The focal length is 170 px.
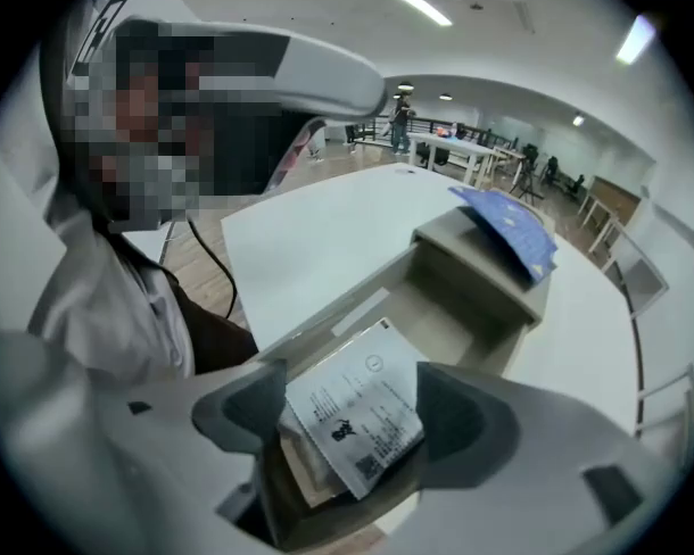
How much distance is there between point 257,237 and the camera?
256 mm

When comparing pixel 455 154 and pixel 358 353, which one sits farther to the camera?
pixel 455 154

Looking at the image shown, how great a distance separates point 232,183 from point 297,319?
12.5 cm

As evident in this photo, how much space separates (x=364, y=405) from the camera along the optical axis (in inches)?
4.18

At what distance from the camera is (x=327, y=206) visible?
1.027ft

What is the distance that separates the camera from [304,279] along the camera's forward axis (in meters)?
0.192

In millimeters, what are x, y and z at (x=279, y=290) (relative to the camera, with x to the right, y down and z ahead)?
(-75, 14, 182)

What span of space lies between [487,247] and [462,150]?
1964 millimetres

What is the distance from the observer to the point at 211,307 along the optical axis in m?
1.087

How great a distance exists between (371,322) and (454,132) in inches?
97.90

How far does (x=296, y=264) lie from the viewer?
8.23 inches

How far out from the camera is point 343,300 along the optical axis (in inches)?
4.45

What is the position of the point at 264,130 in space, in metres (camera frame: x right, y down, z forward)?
(-0.045, -0.080, 0.071)

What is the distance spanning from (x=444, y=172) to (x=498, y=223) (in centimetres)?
365.0

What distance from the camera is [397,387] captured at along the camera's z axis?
0.112 meters

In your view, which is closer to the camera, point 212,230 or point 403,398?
point 403,398

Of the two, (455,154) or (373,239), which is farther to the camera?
(455,154)
